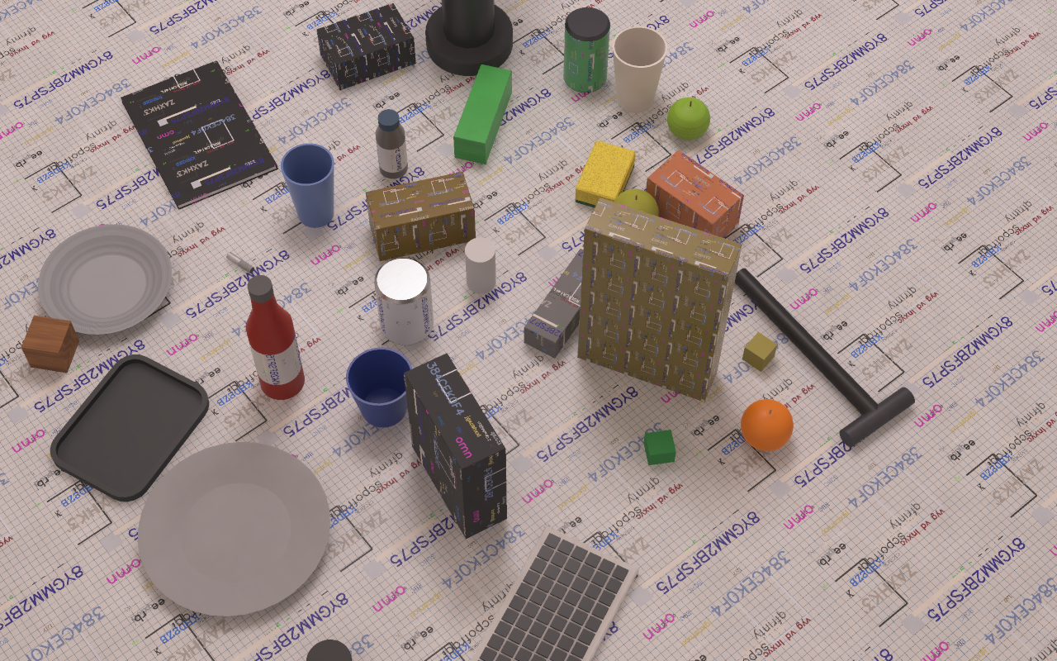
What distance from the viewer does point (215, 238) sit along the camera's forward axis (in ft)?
7.74

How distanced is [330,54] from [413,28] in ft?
0.55

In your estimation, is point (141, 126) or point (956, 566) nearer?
point (956, 566)

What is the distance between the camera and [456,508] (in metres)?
2.08

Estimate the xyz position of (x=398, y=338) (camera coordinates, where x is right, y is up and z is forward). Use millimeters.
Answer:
(-176, -11, 2247)

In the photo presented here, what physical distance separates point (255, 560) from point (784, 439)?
27.21 inches

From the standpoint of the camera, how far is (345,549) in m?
2.10

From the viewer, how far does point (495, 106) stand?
2424mm

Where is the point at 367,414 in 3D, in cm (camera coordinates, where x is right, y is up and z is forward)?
(-20.9, -10.9, 216.1)

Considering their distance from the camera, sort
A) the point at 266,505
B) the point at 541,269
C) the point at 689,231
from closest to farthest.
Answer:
1. the point at 689,231
2. the point at 266,505
3. the point at 541,269

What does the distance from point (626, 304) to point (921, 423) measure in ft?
1.44

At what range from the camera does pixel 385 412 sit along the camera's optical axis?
2.15 metres

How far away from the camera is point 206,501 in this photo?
213.2cm

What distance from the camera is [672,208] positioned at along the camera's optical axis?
91.95 inches

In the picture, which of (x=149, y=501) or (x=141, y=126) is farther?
(x=141, y=126)

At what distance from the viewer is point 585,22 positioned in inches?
95.11

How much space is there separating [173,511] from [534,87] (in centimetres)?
84.9

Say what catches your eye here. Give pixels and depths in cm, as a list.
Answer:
- plate [105, 278]: 231.6 cm
- sponge [604, 173]: 237.9 cm
